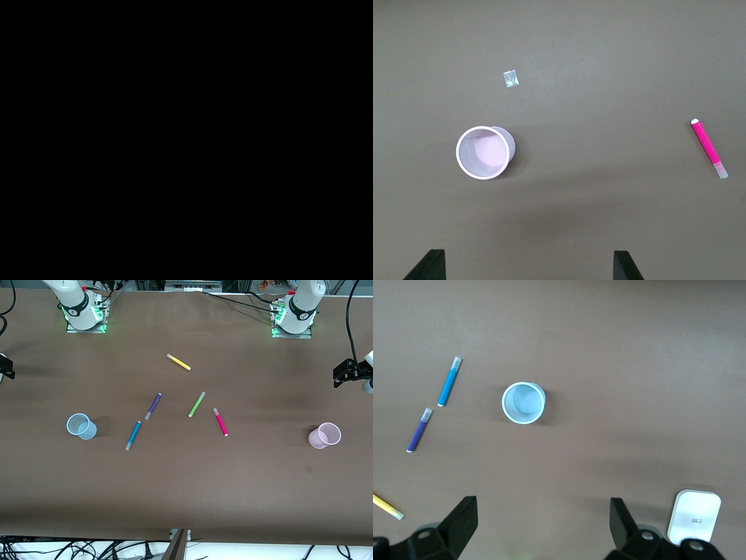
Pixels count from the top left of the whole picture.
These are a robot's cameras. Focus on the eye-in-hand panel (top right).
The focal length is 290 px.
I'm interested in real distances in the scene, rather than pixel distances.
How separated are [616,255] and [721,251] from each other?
56.5cm

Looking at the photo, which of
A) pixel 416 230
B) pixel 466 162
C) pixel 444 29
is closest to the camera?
pixel 466 162

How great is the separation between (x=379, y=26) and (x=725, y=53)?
0.666 meters

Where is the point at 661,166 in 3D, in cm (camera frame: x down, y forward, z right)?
(5.2, 57.1, 20.0)

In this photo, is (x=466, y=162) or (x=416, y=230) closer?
(x=466, y=162)

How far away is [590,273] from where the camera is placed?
1.943 ft

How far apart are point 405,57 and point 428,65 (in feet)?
0.154

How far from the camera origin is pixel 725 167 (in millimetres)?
571

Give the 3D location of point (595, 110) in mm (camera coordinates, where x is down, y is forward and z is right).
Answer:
(-56, 563, 69)

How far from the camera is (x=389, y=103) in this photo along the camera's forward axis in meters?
0.561

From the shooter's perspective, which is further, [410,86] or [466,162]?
[410,86]

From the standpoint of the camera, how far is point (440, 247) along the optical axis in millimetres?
589

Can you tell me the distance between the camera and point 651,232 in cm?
58.4

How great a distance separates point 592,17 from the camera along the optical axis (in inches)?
21.53

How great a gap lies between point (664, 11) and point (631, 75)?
13.1cm

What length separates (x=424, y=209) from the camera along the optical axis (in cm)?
58.1

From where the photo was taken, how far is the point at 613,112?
0.563m
